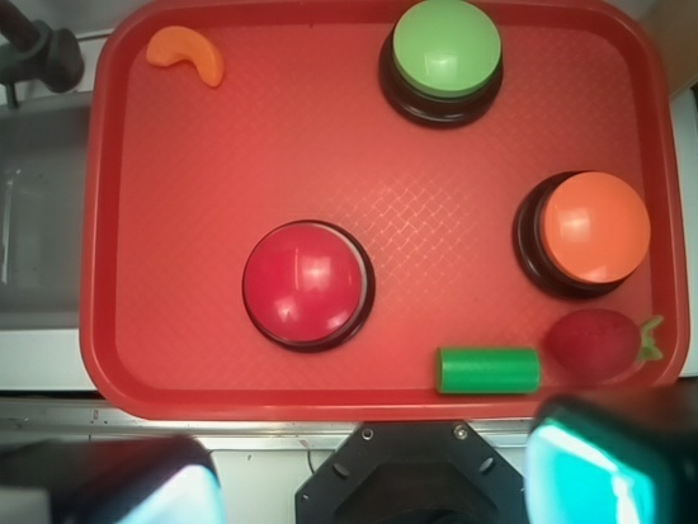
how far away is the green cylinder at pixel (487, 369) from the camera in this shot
Close to 26.2 centimetres.

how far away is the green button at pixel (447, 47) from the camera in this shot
Close to 25.8 centimetres.

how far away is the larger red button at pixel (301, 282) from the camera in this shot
Close to 24.7 centimetres.

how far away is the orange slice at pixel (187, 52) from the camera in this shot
Close to 27.9 centimetres.

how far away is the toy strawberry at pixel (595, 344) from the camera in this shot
Close to 25.9 centimetres.

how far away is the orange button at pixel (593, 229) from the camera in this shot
Close to 25.3 centimetres.

